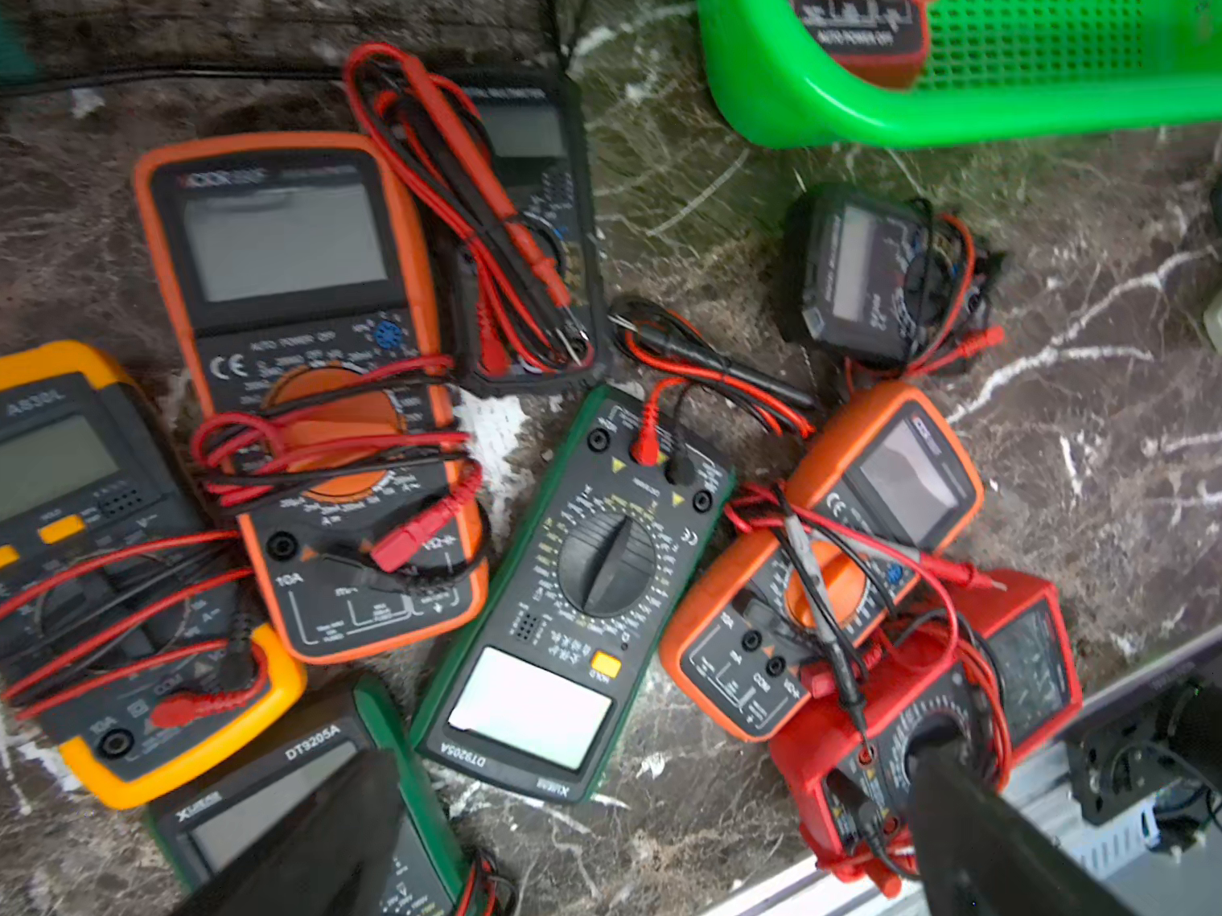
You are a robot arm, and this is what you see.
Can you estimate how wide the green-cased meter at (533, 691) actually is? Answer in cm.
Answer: 7.7 cm
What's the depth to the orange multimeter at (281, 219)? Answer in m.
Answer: 0.180 m
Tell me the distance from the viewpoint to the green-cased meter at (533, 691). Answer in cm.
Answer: 23.5 cm
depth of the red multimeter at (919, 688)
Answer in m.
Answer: 0.260 m
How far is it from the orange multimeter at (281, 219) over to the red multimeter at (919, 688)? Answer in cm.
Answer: 31.8 cm
